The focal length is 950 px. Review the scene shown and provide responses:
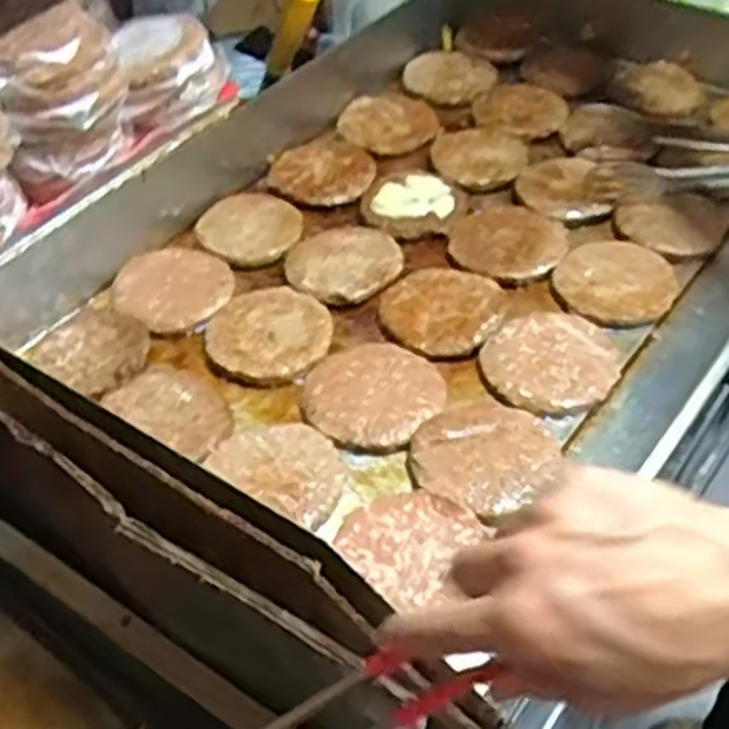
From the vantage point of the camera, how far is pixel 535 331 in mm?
721

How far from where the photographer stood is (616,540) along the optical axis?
0.335 metres

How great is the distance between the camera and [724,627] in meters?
0.314

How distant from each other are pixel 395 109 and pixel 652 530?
0.685 metres

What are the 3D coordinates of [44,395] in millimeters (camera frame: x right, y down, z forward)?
(-206, 20, 618)

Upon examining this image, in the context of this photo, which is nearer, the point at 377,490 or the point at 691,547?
the point at 691,547

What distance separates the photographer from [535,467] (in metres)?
0.638

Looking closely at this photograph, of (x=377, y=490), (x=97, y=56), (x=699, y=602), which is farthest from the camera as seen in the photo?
(x=97, y=56)

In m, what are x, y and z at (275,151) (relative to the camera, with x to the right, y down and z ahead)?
(-0.083, -0.198, 0.896)

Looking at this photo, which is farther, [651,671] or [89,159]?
[89,159]

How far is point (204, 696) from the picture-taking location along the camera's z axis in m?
0.621

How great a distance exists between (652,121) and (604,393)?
12.23 inches

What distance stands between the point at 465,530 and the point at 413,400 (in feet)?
0.381

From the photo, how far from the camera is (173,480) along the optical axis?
55.7 centimetres

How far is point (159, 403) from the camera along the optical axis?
69.0 cm

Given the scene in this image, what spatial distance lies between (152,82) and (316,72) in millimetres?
206

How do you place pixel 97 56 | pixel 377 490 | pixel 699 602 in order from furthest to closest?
pixel 97 56 → pixel 377 490 → pixel 699 602

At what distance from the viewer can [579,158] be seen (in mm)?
881

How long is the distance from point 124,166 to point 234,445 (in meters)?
0.277

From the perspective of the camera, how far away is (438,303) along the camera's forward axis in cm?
75.2

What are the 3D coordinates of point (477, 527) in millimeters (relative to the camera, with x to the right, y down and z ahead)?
(73, 105, 605)

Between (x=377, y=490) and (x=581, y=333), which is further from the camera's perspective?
(x=581, y=333)

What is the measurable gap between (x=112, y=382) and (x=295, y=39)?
0.392 metres
